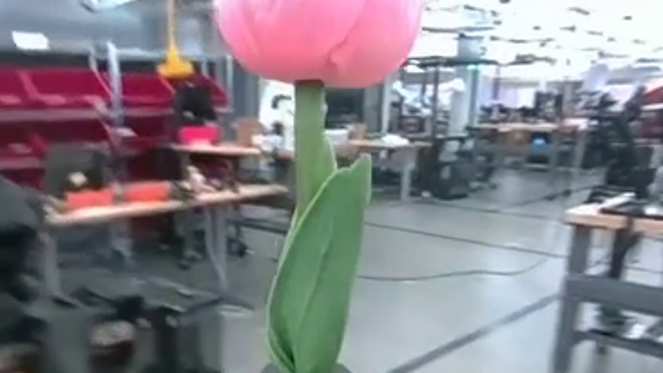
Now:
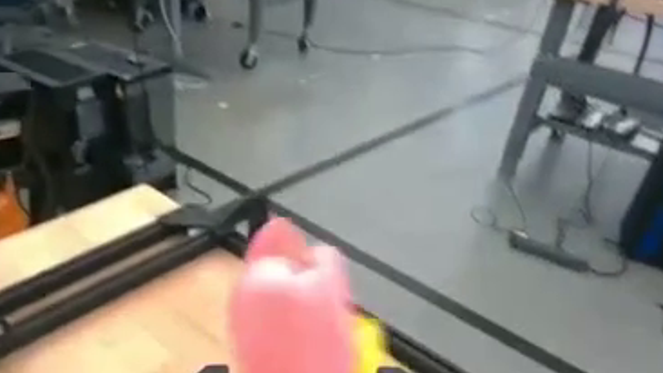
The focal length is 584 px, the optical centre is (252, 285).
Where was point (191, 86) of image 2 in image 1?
[235, 314]
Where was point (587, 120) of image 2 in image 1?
[630, 332]
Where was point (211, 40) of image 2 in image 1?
[252, 274]
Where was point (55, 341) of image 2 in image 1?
out of view
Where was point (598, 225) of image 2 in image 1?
out of view
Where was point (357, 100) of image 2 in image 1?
[395, 322]
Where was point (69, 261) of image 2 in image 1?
out of view
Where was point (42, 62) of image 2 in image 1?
[102, 297]
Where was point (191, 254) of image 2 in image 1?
out of view
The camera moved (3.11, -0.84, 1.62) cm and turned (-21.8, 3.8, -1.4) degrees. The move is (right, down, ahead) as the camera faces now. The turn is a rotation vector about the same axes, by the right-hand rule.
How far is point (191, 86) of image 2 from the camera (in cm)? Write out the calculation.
Match in image 1: (235, 314)
Lens distortion: small
Without the rotation = (235, 314) rotated by (21.8, -3.8, 1.4) degrees = (196, 83)
Parallax in x = 196 − 191 = 5 px, too small to triangulate
Depth by eye ≈ 338.7 cm
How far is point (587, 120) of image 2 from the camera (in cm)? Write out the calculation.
Match in image 1: (630, 332)
Lens distortion: small
Without the rotation = (630, 332) rotated by (21.8, -3.8, 1.4) degrees = (592, 116)
Parallax in x = 592 − 587 = 5 px, too small to triangulate
Depth by eye ≈ 243.8 cm
